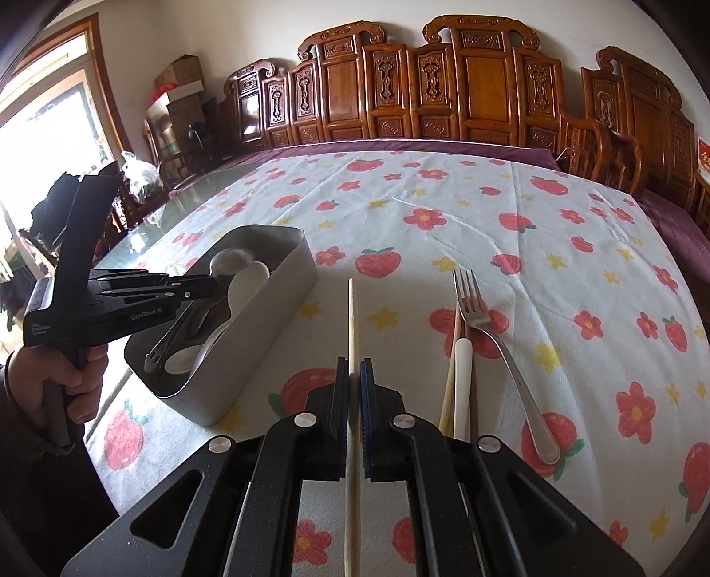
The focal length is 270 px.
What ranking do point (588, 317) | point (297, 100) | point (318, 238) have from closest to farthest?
point (588, 317) < point (318, 238) < point (297, 100)

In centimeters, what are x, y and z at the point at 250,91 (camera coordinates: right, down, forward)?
(-67.6, -135.9, 130.9)

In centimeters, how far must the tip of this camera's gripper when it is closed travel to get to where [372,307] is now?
12.7

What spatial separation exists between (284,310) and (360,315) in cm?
7.1

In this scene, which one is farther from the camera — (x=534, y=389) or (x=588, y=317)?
(x=588, y=317)

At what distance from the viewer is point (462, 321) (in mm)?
219

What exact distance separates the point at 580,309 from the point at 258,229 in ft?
1.180

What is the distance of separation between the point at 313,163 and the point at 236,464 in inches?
27.18

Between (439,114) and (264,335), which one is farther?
(439,114)

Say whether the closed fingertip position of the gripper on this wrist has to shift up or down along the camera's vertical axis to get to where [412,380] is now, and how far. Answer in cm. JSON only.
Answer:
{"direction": "down", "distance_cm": 2.3}

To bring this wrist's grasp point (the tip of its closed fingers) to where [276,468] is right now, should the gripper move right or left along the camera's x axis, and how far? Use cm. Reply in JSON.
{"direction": "left", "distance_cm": 2.0}

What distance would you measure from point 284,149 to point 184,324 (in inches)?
55.94

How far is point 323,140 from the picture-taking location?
1306 mm

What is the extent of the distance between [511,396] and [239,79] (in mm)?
2092

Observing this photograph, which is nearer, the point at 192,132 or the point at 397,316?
the point at 397,316

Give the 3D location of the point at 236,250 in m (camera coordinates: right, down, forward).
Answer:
(-0.123, -0.051, 0.266)

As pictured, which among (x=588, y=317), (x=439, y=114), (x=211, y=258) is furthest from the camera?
(x=439, y=114)

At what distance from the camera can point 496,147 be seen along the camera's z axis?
85.8 centimetres

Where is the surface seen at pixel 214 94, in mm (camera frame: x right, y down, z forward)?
(-1049, -1546, 1429)

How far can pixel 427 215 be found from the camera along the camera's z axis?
34.9 centimetres

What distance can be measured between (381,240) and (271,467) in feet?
0.967

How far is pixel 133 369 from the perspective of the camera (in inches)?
7.04

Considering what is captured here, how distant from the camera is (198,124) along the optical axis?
1370mm

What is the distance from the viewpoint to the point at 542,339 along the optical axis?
18.9 centimetres

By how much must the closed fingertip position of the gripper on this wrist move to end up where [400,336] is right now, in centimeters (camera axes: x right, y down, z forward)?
(3.8, -0.6, 9.4)

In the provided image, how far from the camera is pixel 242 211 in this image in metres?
0.488

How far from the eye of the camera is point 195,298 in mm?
207
